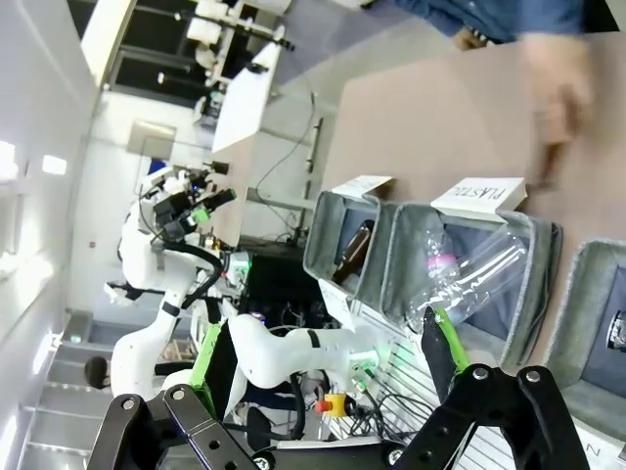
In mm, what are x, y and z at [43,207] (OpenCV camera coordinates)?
(-3203, -425, 3359)

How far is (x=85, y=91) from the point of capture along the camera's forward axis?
4035 mm

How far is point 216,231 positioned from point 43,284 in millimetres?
3046

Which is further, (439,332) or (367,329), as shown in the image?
(367,329)

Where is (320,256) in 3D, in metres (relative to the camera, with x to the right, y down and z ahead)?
(0.018, 0.035, 0.955)

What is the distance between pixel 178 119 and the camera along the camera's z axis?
524.7cm

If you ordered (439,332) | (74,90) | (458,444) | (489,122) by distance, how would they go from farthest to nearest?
(74,90), (489,122), (439,332), (458,444)

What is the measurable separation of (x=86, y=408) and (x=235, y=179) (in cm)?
272.4

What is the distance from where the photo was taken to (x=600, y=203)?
15.06 inches

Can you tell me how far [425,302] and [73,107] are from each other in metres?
5.010

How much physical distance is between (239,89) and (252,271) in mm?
1210

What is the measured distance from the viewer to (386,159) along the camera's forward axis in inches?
32.72

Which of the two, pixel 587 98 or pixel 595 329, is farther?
pixel 587 98

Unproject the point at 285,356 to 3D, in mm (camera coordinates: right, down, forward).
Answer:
(-67, 268, 810)

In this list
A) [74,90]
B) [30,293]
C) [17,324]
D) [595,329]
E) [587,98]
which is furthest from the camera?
[74,90]

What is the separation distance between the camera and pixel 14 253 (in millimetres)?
2639

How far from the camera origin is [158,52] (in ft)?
16.056

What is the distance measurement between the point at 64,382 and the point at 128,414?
4089mm

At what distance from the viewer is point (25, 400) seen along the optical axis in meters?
2.301

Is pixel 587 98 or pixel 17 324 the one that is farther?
pixel 17 324

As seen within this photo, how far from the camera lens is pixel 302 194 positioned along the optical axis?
128.33 inches

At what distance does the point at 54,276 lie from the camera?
12.549 feet

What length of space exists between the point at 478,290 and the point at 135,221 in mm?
687
